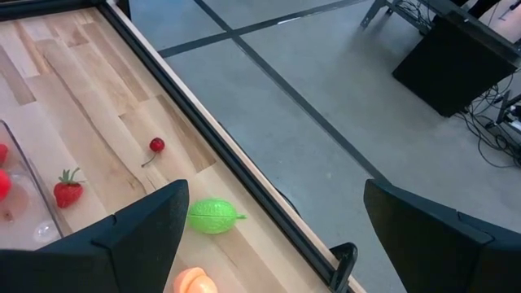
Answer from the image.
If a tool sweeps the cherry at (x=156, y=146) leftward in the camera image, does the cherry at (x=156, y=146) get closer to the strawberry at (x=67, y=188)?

Yes

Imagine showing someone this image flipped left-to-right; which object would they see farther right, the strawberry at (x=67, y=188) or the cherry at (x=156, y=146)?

The strawberry

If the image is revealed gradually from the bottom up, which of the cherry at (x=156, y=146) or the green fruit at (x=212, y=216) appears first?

The green fruit

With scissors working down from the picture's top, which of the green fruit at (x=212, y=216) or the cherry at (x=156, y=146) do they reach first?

The cherry

